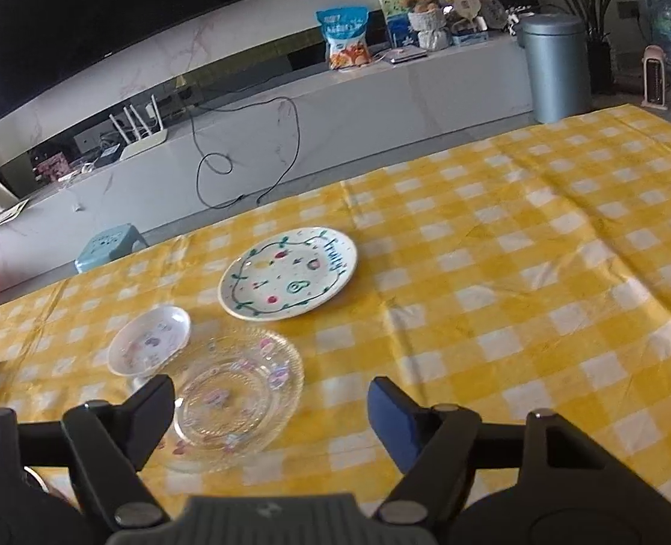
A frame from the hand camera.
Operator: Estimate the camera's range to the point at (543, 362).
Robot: ~29 centimetres
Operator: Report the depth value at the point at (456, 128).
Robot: ~155 centimetres
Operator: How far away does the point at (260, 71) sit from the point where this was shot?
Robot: ~158 centimetres
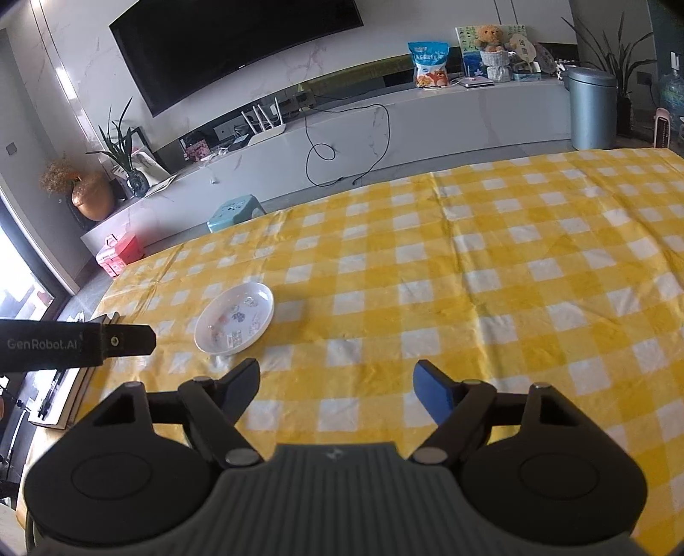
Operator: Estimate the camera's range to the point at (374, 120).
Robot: ~121 centimetres
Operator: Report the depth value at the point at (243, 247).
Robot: ~43 centimetres
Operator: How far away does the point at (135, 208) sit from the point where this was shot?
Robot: ~155 centimetres
